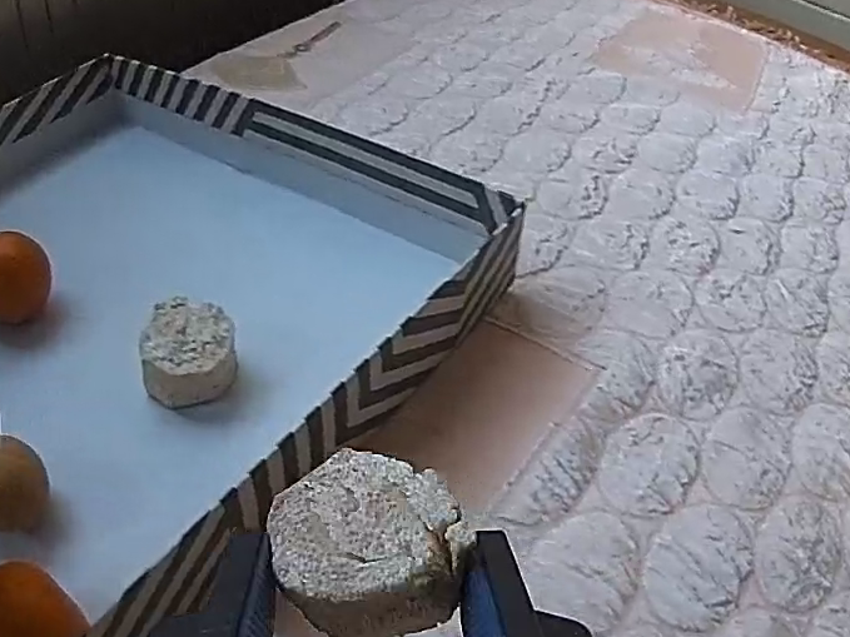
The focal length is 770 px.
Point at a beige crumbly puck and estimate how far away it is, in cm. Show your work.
Position in the image: (371, 541)
Endpoints: (317, 470), (428, 627)
Apparent span = √((428 - 317)² + (627 - 470)²) = 192 px
Actual span ≈ 3.1 cm
Depth = focal length × actual span / apparent span = 770 × 3.1 / 192 = 12.4 cm
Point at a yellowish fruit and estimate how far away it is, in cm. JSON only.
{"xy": [9, 496], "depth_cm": 18.9}
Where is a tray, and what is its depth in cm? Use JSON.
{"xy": [349, 258], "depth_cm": 28.5}
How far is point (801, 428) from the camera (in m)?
0.231
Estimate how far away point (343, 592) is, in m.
0.109
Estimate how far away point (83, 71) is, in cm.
33.3
